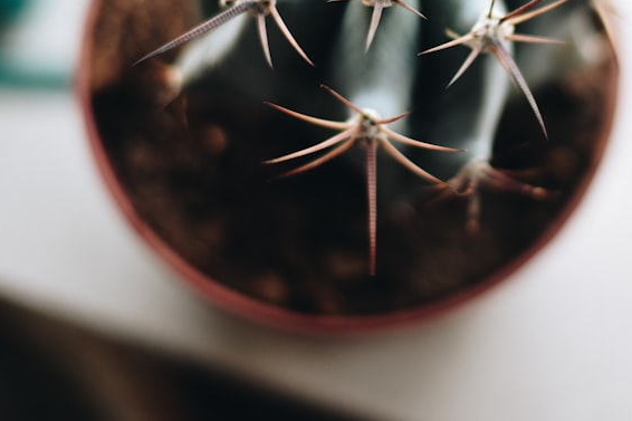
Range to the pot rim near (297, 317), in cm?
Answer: Somewhere near 21.0 centimetres.
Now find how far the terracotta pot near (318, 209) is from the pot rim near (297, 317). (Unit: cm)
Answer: They're about 2.1 centimetres apart.
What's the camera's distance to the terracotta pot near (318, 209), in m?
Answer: The camera is 0.222 metres from the terracotta pot near (318, 209).
